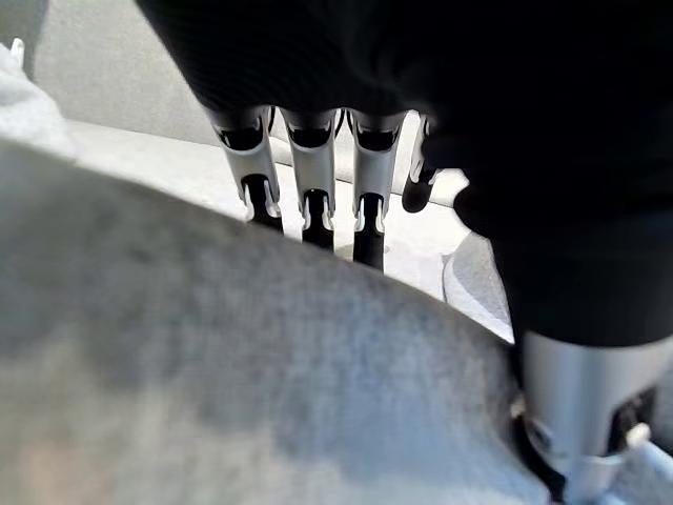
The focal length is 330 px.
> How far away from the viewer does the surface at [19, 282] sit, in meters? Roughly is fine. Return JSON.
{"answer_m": 0.06}
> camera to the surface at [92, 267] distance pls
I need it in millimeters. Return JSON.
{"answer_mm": 63}
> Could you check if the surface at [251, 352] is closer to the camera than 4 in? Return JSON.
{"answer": true}
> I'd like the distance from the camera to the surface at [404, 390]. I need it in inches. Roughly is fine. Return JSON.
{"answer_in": 3}
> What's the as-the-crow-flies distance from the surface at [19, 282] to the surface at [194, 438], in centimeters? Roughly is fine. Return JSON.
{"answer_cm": 4}
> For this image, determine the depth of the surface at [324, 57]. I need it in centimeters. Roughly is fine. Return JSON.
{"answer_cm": 6}
